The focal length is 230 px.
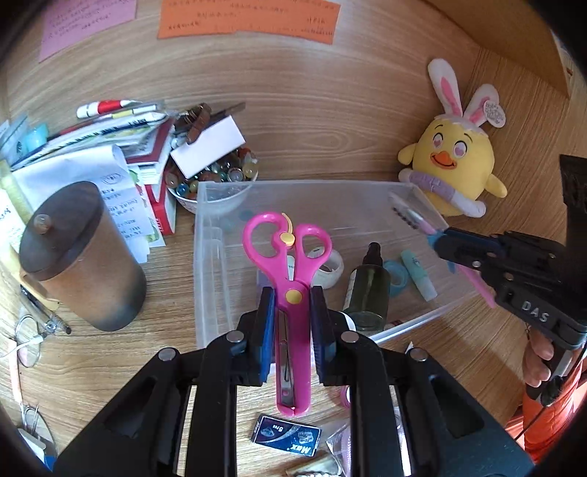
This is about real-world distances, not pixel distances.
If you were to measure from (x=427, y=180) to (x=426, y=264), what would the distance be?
0.444ft

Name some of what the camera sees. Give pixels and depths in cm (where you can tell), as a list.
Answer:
- bead bowl (213, 176)
- dark bottle (369, 290): 18.3 cm
- clear plastic bin (217, 264)
- yellow chick plush (451, 165): 27.4 cm
- brown lidded mug (81, 257)
- small blue box (286, 437)

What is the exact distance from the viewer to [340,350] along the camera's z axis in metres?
0.075

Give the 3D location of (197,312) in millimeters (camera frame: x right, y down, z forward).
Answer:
(-54, 43, 115)

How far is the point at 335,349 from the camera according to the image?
0.245 feet

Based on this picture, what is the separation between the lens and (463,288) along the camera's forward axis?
188mm

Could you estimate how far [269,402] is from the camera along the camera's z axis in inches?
5.80

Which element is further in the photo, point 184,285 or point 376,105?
point 376,105

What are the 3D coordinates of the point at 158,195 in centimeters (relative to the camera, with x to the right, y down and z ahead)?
(-13.5, -4.2, 19.3)

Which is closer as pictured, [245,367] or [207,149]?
[245,367]

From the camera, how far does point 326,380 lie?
0.068 m

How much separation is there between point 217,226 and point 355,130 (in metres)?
0.257

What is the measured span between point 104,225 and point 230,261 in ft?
0.445

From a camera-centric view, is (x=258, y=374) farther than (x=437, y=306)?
No

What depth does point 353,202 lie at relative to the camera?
0.254m

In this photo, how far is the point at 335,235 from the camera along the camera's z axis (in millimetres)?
276

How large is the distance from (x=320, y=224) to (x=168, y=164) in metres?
0.194

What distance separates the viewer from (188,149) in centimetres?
19.3
